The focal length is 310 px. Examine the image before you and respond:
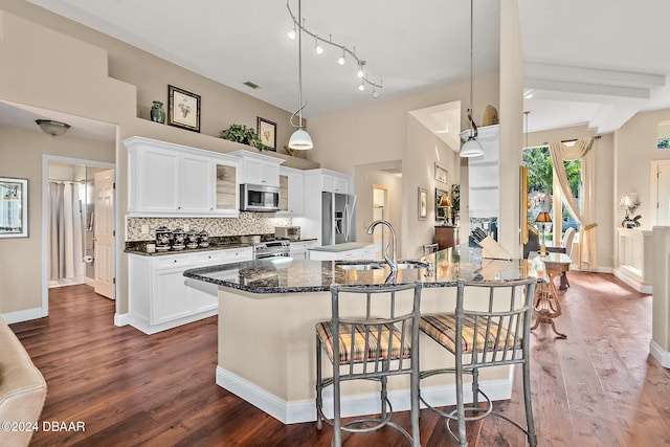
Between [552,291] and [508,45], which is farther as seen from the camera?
[552,291]

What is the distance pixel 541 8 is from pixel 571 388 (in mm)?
3373

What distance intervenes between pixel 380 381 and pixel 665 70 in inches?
228

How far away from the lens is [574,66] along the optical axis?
14.2ft

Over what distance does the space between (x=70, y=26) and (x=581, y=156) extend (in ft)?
30.0

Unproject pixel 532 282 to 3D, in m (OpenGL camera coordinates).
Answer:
(1.00, -0.30, -1.59)

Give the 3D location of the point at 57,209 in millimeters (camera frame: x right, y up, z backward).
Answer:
(-5202, 255, -5863)

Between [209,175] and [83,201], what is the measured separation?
3.47 m

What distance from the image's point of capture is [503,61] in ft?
9.27

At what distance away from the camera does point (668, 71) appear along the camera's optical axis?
14.3ft

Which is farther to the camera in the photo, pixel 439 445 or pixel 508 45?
pixel 508 45

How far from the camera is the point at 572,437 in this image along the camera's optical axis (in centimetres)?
178

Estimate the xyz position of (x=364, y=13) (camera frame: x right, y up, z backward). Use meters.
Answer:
(0.32, 2.25, -3.35)

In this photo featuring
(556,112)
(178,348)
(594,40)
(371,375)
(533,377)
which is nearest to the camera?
(371,375)

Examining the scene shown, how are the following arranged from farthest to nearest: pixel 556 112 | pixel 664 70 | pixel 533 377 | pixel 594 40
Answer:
pixel 556 112, pixel 664 70, pixel 594 40, pixel 533 377

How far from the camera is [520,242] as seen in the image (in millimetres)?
3291

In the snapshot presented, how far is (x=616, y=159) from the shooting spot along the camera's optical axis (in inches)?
254

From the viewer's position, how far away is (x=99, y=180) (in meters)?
5.05

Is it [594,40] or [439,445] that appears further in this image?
[594,40]

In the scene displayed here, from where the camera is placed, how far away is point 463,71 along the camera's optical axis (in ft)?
15.1

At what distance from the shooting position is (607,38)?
355cm

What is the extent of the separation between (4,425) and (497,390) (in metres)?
2.50

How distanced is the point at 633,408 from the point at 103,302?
6.12 metres
